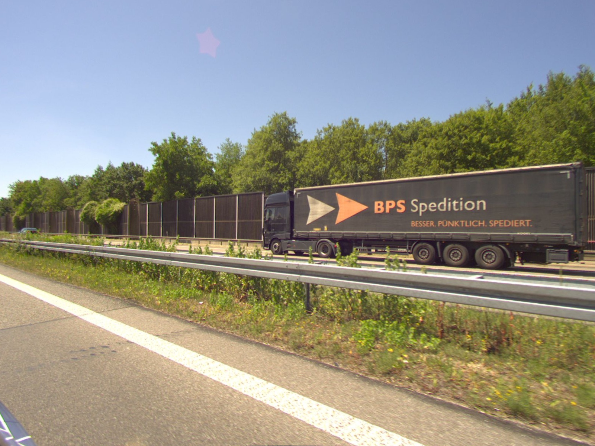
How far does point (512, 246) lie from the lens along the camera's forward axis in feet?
49.5

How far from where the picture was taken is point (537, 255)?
14.2 meters

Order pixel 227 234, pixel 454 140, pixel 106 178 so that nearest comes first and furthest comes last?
pixel 454 140
pixel 227 234
pixel 106 178

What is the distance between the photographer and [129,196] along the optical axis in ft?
206

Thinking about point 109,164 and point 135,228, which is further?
point 109,164

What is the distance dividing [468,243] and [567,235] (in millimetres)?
3546

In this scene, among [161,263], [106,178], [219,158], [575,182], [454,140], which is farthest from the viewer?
[106,178]

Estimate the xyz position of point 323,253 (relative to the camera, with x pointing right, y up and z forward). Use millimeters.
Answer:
(1447, -1637, 20628)

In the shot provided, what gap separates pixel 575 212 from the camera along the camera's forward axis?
13.5 metres

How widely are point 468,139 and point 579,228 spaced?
12930 mm

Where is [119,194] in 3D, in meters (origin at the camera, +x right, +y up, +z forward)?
(-30.29, 4.68, 62.14)

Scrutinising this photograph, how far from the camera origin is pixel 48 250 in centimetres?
1515

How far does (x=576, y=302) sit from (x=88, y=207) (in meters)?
73.3

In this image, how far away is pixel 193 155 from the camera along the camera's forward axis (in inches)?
1939

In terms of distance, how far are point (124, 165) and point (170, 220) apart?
23255 millimetres

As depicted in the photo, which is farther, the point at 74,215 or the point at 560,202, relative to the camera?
the point at 74,215

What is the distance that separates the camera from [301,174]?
114ft

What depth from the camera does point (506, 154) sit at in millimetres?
23587

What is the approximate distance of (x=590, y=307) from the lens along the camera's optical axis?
11.8 feet

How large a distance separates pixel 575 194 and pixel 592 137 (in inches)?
414

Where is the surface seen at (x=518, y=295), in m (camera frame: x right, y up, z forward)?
(2.32, -0.74, 3.97)

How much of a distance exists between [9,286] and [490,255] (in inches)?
686

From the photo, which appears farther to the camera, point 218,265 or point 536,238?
point 536,238
